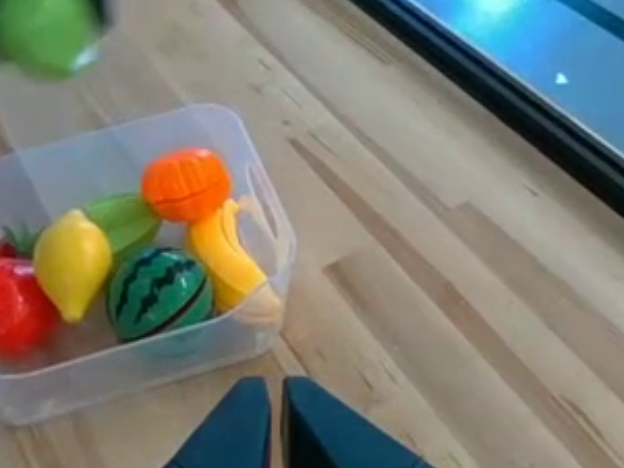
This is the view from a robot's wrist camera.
<question>Would a 88 mm slot accommodate the dark green striped melon widthwise?
1: No
2: Yes</question>
<answer>2</answer>
<question>Would a 30 mm slot accommodate the produce @ (73,253) widthwise?
1: No
2: Yes</question>
<answer>1</answer>
<question>Tell me the distance from the camera to the produce @ (73,253).
1: 97 mm
2: 190 mm
3: 373 mm</question>
<answer>3</answer>
